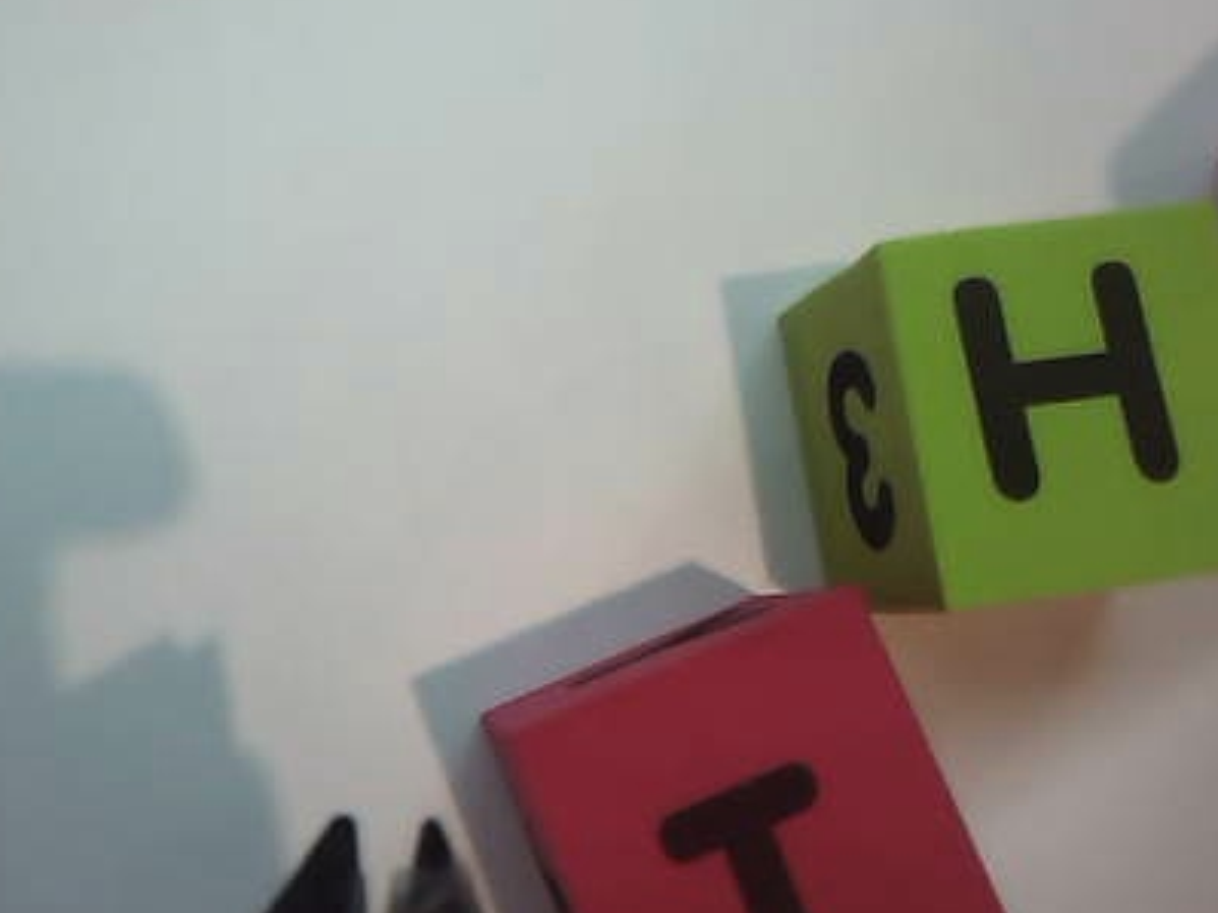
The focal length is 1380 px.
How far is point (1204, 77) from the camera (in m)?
0.257
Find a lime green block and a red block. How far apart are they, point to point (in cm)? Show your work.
Lime green block: at (1033, 422), depth ≈ 18.5 cm
Red block: at (770, 880), depth ≈ 17.0 cm
Gap in the image plane ≈ 6.7 cm
Depth gap = 18.5 − 17.0 = 1.5 cm
Straight-line distance = √(gap in the image plane² + depth gap²) = √(6.7² + 1.5²) = 6.9 cm
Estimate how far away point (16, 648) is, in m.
0.215
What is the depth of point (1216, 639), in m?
0.234
